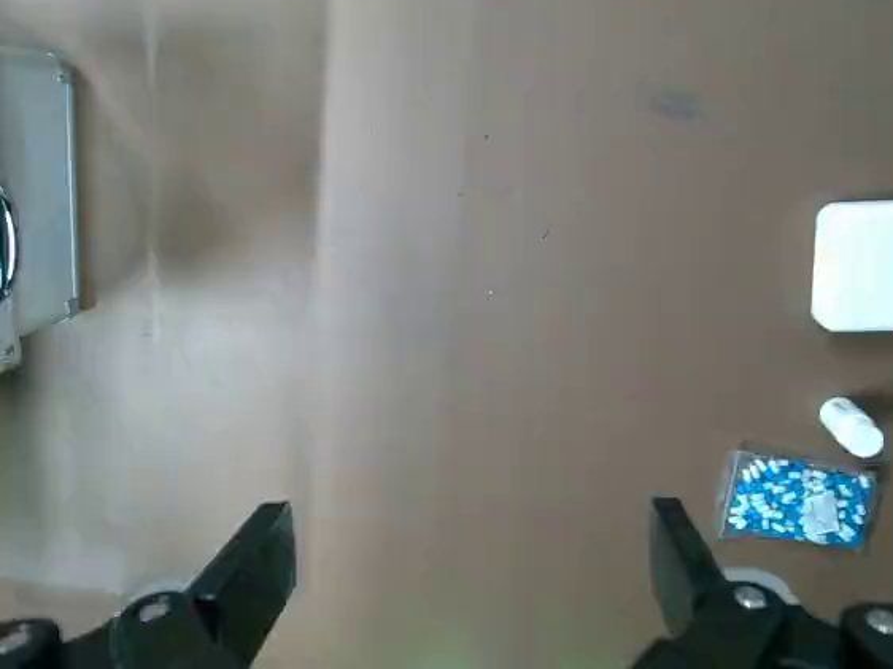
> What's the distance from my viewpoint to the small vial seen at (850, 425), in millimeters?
535 millimeters
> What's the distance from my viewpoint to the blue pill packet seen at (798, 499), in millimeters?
586 millimeters
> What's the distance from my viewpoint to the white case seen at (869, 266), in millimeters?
507 millimeters
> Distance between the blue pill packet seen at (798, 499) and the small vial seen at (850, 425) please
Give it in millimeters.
100 millimeters
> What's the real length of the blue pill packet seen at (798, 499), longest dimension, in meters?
0.144 meters
